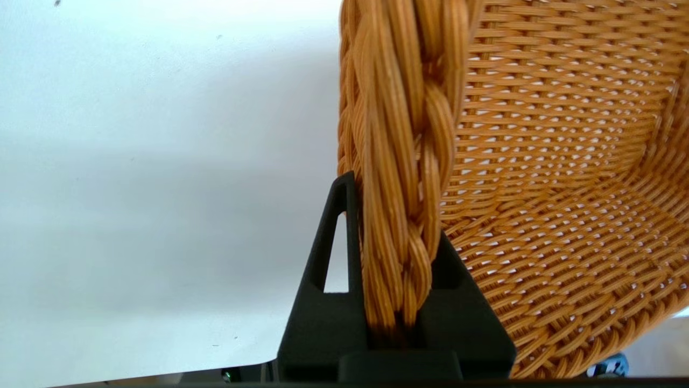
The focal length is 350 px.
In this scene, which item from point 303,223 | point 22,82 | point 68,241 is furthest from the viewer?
point 303,223

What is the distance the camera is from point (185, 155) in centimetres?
24.2

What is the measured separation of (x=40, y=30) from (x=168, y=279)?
172 millimetres

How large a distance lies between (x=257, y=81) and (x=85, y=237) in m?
0.156

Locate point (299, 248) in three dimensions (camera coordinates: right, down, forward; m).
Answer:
(-0.042, 0.042, 0.293)

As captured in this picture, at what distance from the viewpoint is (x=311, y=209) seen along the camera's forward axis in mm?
290

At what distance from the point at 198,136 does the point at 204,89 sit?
1.30 inches

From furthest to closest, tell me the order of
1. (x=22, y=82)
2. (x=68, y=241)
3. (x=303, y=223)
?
(x=303, y=223) > (x=68, y=241) > (x=22, y=82)

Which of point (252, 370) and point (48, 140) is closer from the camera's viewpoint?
point (48, 140)

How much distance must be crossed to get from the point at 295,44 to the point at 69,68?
143 millimetres

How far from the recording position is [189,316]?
0.871ft

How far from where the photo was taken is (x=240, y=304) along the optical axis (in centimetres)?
28.1

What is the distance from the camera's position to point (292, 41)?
0.257 m

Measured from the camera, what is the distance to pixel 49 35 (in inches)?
7.89

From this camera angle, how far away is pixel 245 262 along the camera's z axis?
0.905 ft

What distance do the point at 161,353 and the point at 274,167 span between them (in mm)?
166

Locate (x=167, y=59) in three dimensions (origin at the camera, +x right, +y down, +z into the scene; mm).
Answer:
(-120, -92, 226)

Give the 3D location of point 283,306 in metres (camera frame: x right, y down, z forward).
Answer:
(-0.056, 0.093, 0.297)

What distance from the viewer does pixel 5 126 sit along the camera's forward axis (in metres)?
0.200

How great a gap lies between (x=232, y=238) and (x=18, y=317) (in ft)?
0.453

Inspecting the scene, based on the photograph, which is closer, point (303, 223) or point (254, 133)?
point (254, 133)

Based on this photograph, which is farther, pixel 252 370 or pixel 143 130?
pixel 252 370

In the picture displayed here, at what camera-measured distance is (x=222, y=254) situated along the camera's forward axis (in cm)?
26.7
